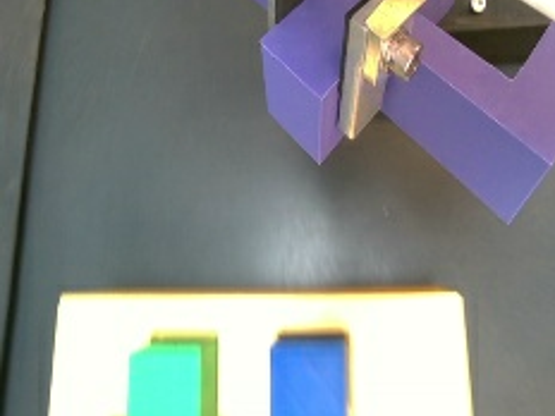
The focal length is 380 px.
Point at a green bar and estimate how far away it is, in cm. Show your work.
Pixel: (163, 398)
Edges: (130, 400), (199, 400)
Apparent size = 199 - 130 = 69 px
Real size ~ 3.5 cm
Depth = focal length * real size / apparent size = 380 * 3.5 / 69 = 19.3 cm
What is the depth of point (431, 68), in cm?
14.1
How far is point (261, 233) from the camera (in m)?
0.270
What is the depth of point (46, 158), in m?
0.297
